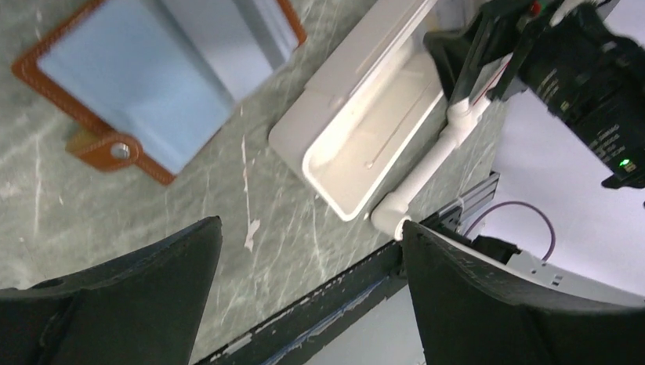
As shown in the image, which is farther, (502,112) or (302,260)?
(502,112)

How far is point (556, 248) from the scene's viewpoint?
736 millimetres

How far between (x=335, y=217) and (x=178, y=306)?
0.981ft

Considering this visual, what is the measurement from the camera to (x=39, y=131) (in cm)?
18.2

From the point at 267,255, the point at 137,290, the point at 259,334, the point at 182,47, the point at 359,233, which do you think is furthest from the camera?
the point at 359,233

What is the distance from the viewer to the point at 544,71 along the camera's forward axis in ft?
0.81

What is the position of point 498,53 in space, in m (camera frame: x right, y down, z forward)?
(0.134, -0.098, 0.256)

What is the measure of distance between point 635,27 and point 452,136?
37.7cm

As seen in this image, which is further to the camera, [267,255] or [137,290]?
[267,255]

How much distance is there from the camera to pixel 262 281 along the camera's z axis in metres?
0.35

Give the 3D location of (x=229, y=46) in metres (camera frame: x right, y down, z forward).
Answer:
(-0.062, -0.090, 0.224)

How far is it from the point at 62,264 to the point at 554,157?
0.81 metres

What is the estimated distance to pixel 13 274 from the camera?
19.8 cm

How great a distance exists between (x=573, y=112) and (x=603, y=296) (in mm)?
300

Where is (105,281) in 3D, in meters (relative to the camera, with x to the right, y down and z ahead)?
(-0.050, 0.023, 0.077)

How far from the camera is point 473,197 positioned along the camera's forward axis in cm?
71.7

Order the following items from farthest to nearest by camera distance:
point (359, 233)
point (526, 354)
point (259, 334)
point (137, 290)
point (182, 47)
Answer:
point (359, 233), point (259, 334), point (182, 47), point (137, 290), point (526, 354)

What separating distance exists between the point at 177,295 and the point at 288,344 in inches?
14.32

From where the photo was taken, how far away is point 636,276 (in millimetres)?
641

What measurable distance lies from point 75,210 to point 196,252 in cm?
13.8

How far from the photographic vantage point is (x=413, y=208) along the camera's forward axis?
0.54 m

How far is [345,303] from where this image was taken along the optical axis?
49.2 cm

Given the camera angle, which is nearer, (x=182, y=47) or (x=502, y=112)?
(x=182, y=47)
